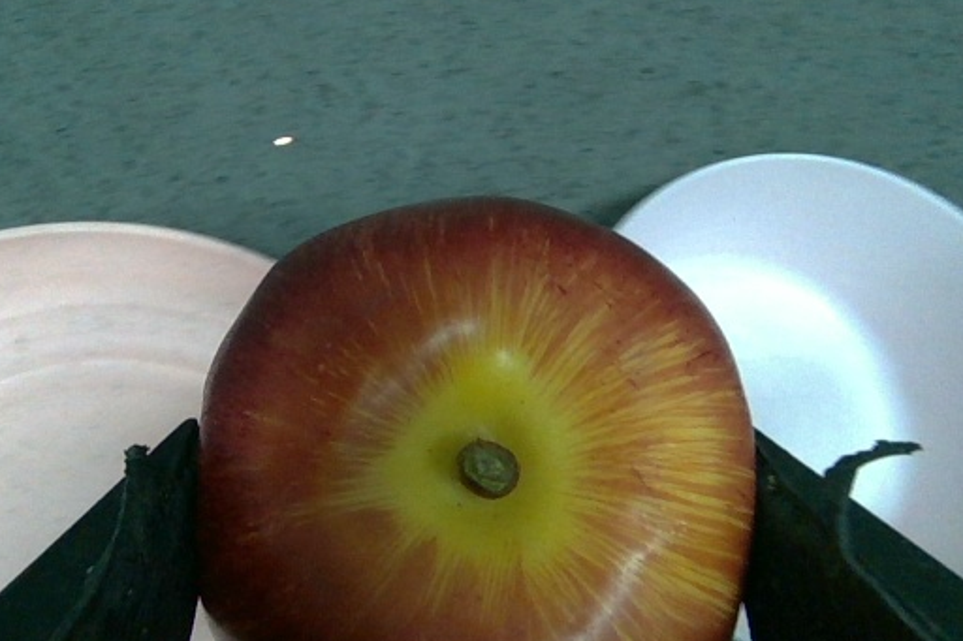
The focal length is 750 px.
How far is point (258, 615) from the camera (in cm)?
8.2
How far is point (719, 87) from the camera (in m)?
0.254
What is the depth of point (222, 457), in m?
0.087
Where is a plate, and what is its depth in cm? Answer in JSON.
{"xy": [845, 281], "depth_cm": 21.2}
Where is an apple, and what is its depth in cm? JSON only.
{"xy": [476, 469], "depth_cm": 7.9}
